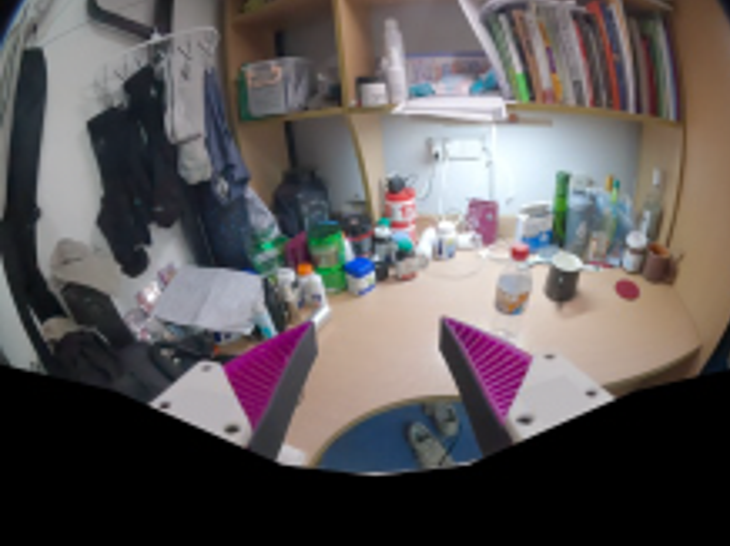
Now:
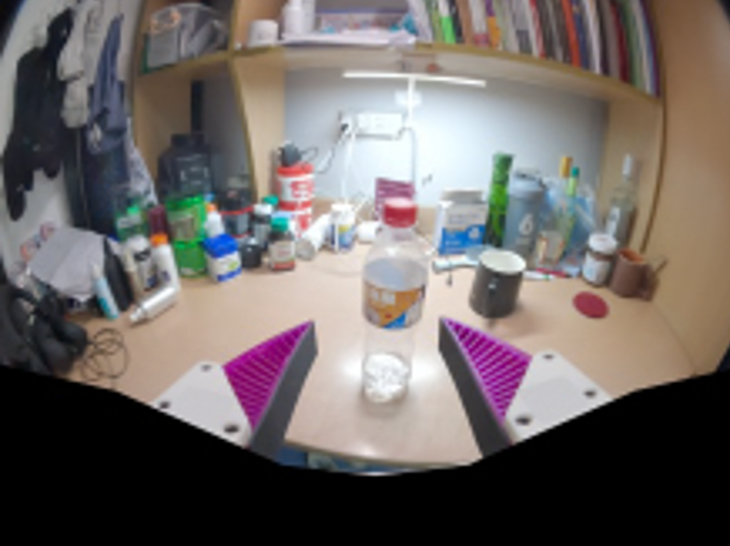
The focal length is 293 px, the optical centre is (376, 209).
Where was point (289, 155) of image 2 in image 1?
[396, 184]
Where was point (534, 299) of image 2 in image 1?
[588, 287]
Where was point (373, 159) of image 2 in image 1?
[459, 177]
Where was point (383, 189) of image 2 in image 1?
[474, 207]
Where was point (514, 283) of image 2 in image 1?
[574, 277]
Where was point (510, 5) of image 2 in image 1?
[567, 58]
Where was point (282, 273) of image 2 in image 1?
[407, 281]
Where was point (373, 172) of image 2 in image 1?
[462, 190]
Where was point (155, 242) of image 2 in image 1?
[302, 272]
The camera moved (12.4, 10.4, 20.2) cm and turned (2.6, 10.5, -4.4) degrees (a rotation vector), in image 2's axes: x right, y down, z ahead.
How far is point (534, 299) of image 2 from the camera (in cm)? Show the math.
Match in image 1: (588, 287)
Lens distortion: too large to triangulate
Depth by eye ≈ 52.7 cm
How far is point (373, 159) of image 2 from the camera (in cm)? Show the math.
Match in image 1: (459, 177)
Lens distortion: small
Corrected for the turn = (459, 177) rotated by (-2.6, -10.5, 4.4) degrees = (405, 195)
Disparity in y = 195 − 159 = 36 px
Pixels from centre = 195 − 209 = -14 px
Depth = (focal length × move down − pixels from centre × move ahead) / disparity = (293 × 10.4 − (-14) × 20.2) / 36 = (3047.2 − (-282.8)) / 36 = 3330 / 36 = 92.5 cm
